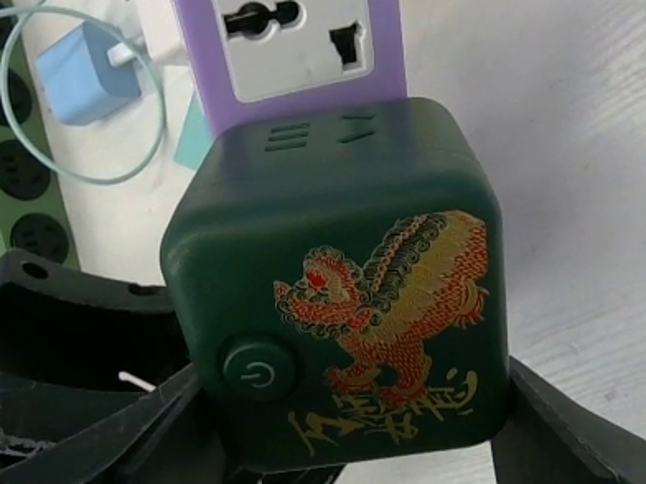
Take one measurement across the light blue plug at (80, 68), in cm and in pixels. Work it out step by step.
Actual span ≈ 4.3 cm
Edge pixels: (62, 39), (107, 113)
Apparent span = √((107 - 62)² + (113 - 39)²) = 87 px
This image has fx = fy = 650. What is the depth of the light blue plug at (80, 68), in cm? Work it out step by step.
Distance from the camera = focal length · actual span / apparent span = 650 · 4.3 / 87 = 32.1 cm
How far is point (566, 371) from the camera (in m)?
0.264
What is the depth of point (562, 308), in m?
0.259
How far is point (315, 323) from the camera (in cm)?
11.0
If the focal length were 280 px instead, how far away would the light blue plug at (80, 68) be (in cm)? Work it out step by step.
Distance from the camera = focal length · actual span / apparent span = 280 · 4.3 / 87 = 13.8 cm
